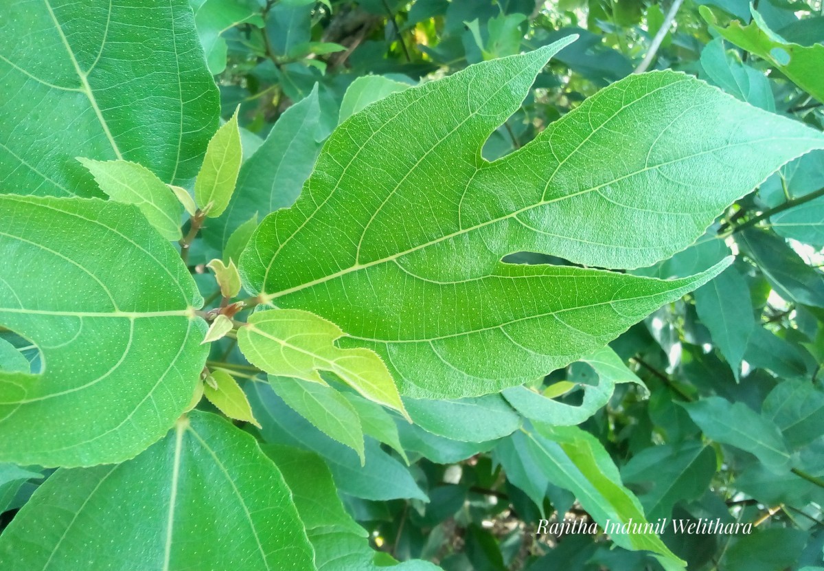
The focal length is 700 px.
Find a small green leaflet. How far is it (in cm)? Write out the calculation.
Position in the image: (313, 354)
Endpoints: (242, 326), (397, 390)
Span in the image = sqrt((397 - 242)**2 + (390 - 326)**2) = 168 px
True span ~ 3.7 cm
Depth = focal length * true span / span in the image = 700 * 3.7 / 168 = 15.4 cm
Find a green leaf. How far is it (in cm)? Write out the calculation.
Position in the image: (334, 452)
Endpoints: (246, 389), (424, 500)
Span in the image = sqrt((424 - 246)**2 + (500 - 389)**2) = 210 px
True span ~ 7.8 cm
Depth = focal length * true span / span in the image = 700 * 7.8 / 210 = 26.0 cm
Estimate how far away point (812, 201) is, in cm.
34.8
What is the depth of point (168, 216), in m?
0.17
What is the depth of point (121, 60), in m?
0.17
